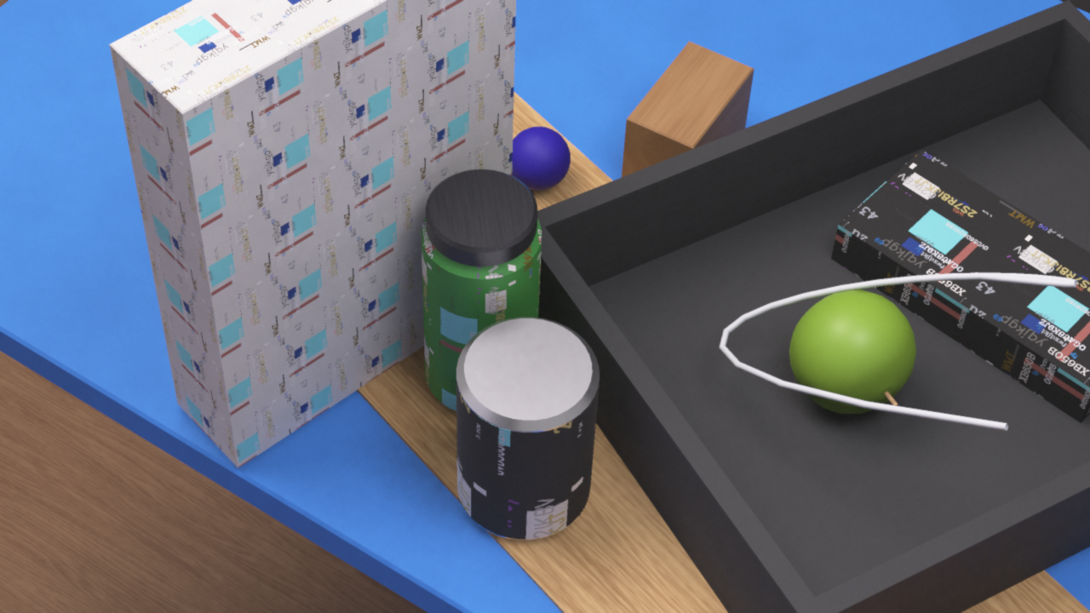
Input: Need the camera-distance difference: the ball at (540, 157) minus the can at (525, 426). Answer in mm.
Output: 217 millimetres
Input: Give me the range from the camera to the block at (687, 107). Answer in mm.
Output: 1227 millimetres
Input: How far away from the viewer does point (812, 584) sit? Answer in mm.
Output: 1085 millimetres
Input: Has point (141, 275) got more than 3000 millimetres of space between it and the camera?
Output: no
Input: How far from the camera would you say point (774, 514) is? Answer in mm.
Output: 1112 millimetres
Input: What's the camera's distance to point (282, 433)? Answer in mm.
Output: 1133 millimetres
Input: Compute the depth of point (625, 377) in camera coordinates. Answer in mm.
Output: 1082 millimetres
